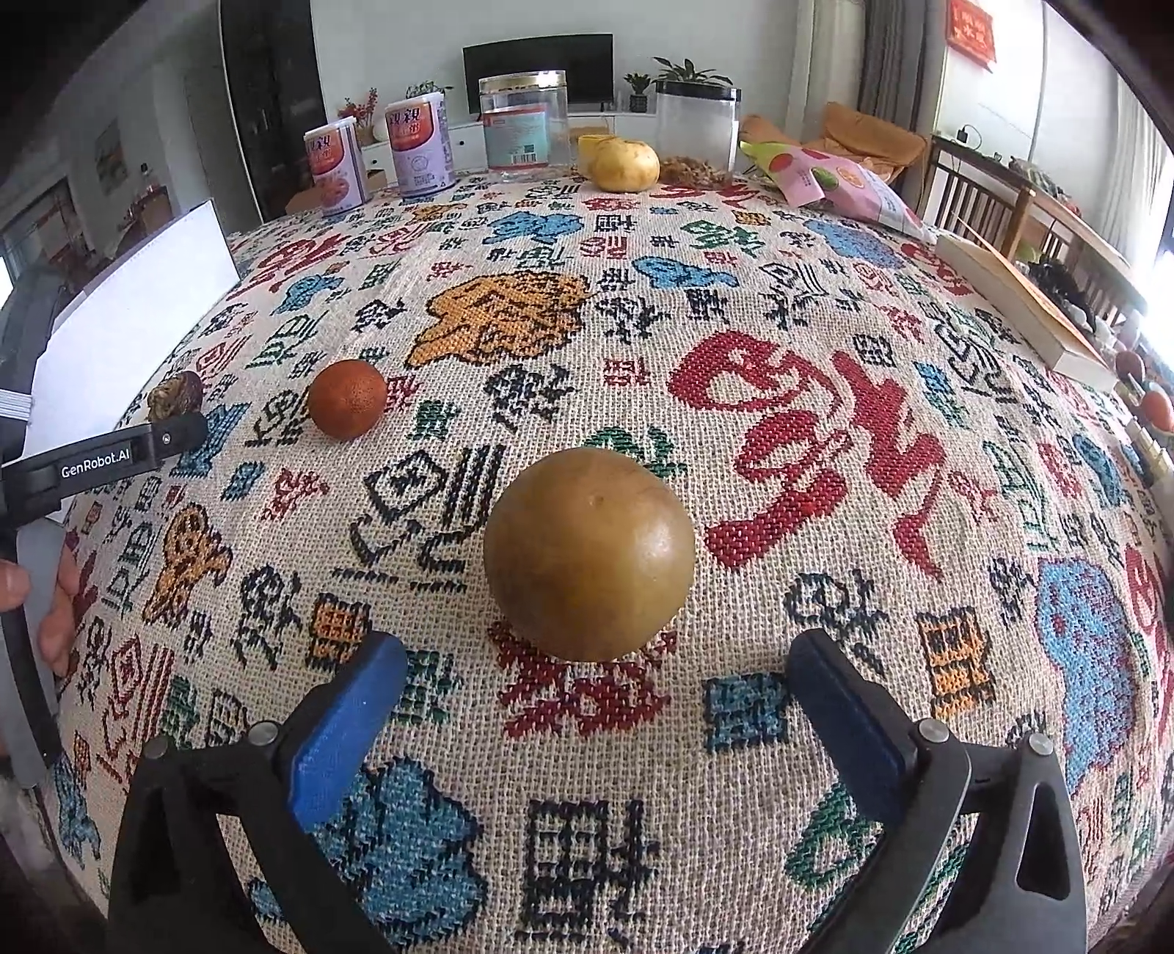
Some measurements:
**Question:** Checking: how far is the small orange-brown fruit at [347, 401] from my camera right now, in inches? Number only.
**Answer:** 5.6

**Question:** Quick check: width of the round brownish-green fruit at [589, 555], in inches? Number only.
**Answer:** 1.7

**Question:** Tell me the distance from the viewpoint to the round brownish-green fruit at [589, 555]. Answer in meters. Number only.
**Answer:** 0.083

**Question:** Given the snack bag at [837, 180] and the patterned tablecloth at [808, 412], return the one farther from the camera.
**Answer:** snack bag

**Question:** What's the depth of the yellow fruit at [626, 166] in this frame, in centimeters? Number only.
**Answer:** 31.0

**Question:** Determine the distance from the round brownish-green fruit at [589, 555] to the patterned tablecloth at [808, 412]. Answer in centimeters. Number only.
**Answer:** 12.5

